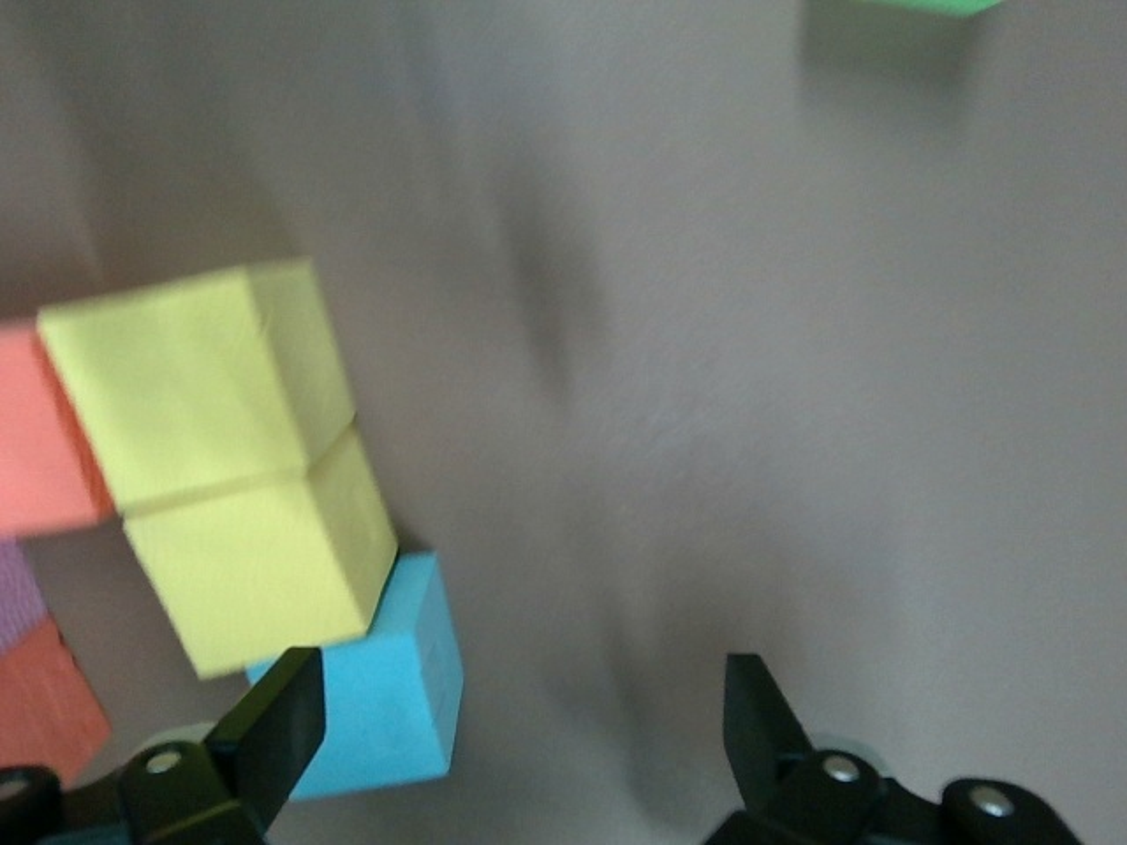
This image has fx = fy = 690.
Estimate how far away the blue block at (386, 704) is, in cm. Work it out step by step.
True span ≈ 8.7 cm
Endpoints: (369, 787), (419, 552)
Apparent span = sqrt((419 - 369)^2 + (787 - 552)^2) = 240 px
Depth = focal length * true span / apparent span = 690 * 8.7 / 240 = 25.0 cm
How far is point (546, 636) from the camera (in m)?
0.296
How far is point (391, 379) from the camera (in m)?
0.259
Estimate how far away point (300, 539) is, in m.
0.214
